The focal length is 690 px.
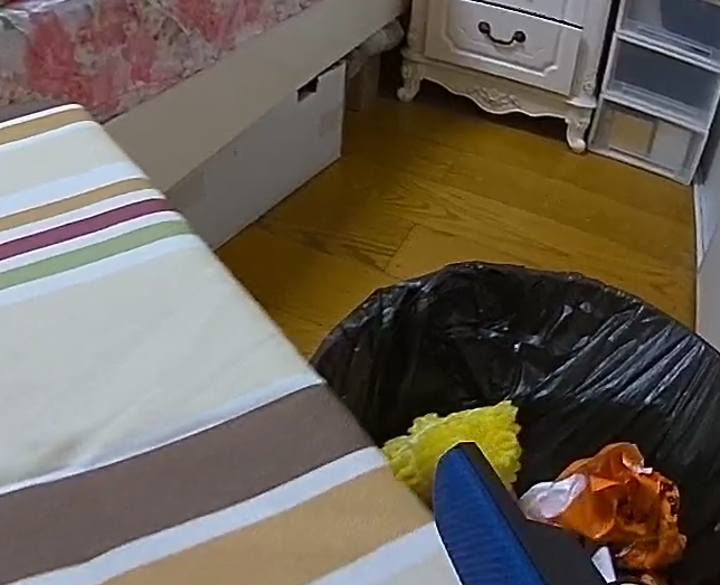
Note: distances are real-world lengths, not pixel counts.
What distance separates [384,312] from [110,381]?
17.8 centimetres

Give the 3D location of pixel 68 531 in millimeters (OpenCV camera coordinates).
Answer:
(-79, 68, 171)

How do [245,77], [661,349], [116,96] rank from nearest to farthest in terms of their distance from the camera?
1. [661,349]
2. [116,96]
3. [245,77]

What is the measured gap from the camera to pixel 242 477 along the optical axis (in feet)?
0.637

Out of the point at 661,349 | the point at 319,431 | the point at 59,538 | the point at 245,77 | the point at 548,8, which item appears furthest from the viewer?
the point at 548,8

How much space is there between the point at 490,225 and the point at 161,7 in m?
0.861

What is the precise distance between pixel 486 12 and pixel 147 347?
64.26 inches

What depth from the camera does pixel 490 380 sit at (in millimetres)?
391

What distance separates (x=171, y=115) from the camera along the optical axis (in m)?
0.940

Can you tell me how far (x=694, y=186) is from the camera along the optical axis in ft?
5.603

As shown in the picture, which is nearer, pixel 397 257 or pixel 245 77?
pixel 245 77

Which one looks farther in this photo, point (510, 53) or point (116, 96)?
point (510, 53)

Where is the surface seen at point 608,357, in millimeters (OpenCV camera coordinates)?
(150, 38, 391)

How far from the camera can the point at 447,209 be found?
1.481m

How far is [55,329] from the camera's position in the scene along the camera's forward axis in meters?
0.228

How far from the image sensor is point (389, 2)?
1624 millimetres

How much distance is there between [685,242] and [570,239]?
1.073 ft

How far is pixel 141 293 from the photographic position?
248 millimetres

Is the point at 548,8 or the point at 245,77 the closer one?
the point at 245,77

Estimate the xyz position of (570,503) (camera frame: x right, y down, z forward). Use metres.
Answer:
(0.113, 0.107, 0.334)

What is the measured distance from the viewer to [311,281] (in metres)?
1.252

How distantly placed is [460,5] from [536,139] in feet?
1.334

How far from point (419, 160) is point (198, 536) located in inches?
59.72
